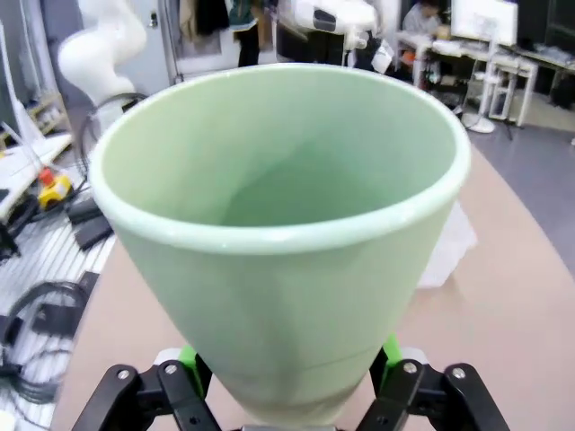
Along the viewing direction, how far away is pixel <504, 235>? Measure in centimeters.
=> 36.7 centimeters
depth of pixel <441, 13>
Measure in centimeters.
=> 305.3 centimeters
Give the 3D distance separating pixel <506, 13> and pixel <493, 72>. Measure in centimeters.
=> 58.4 centimeters
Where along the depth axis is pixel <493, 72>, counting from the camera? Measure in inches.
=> 89.7 inches
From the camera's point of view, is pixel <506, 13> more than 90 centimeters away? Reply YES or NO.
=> YES
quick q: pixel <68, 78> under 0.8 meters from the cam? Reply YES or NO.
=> YES
